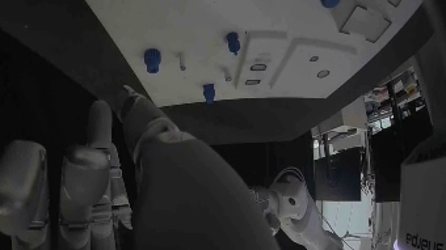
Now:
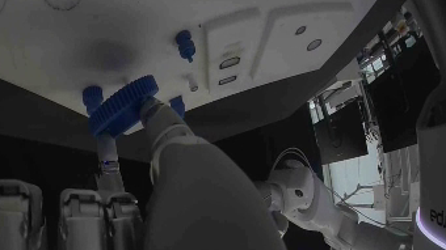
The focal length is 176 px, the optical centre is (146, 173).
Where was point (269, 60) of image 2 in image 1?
[287, 76]
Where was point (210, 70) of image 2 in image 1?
[243, 68]
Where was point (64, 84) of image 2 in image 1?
[137, 39]
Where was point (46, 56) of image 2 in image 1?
[137, 10]
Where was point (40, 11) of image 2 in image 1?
out of view
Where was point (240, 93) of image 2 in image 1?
[258, 99]
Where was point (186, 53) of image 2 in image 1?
[233, 48]
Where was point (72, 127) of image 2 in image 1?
[118, 83]
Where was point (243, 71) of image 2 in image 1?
[265, 78]
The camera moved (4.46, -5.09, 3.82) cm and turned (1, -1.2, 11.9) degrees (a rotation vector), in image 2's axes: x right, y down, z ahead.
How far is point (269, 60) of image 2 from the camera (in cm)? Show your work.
In image 1: (287, 76)
Lens distortion: too large to triangulate
Estimated depth ~ 17.0 cm
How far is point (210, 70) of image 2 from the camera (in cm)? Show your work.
In image 1: (243, 68)
Lens distortion: too large to triangulate
Estimated depth ~ 17.4 cm
